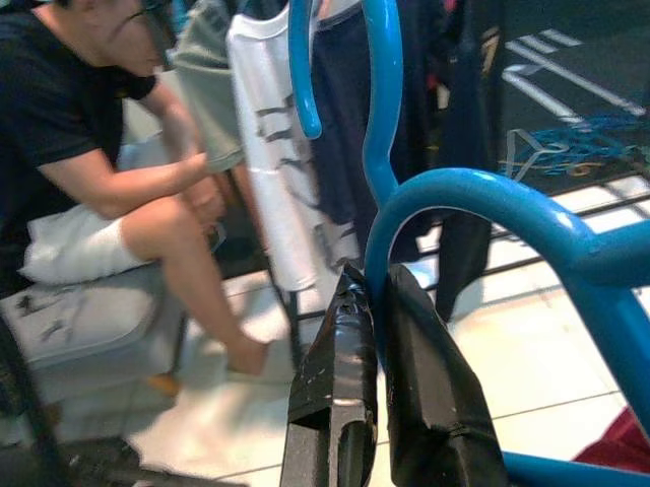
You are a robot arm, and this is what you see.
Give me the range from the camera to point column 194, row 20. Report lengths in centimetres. The photo places point column 194, row 20 at a depth of 48.1 centimetres.
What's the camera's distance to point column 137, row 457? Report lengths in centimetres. The depth of point column 137, row 457 is 56.8 centimetres.
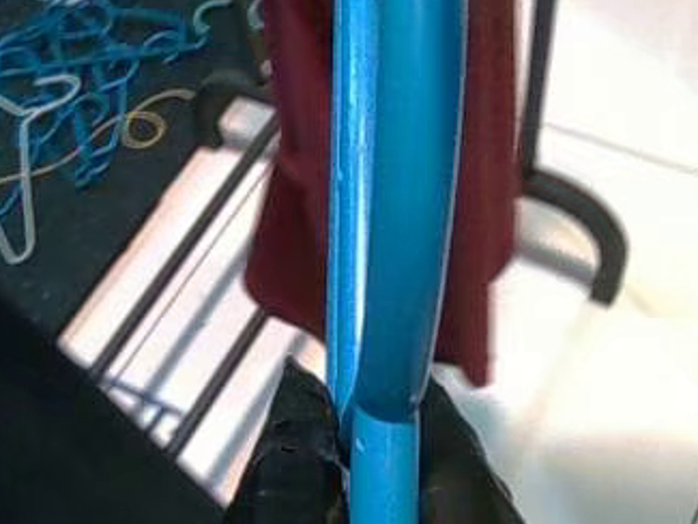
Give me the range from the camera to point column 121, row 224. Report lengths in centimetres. The photo places point column 121, row 224 at a depth of 99.4 centimetres.
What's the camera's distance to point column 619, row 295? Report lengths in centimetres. The depth of point column 619, row 295 is 91.9 centimetres.
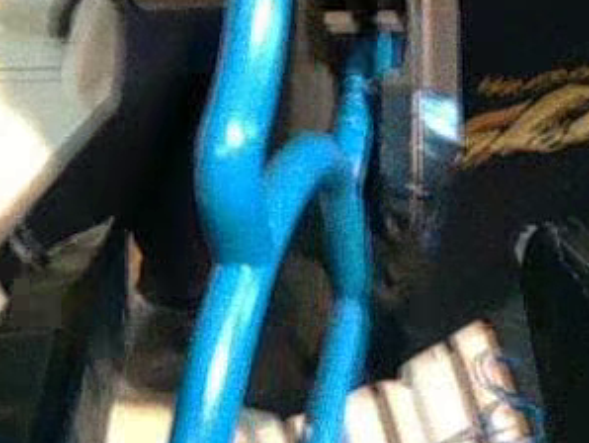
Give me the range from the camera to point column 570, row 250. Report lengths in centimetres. The photo places point column 570, row 250 at a depth of 9.8 centimetres.
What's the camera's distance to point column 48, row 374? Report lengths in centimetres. The depth of point column 48, row 374 is 7.4 centimetres.
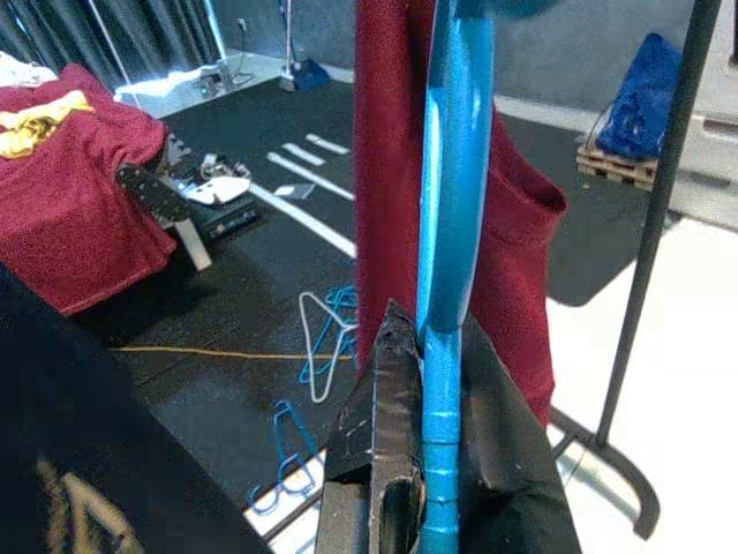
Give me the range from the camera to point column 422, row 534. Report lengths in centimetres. The photo places point column 422, row 534 at a depth of 6.2 centimetres.
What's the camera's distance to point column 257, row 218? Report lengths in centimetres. The depth of point column 257, row 218 is 167.4 centimetres.
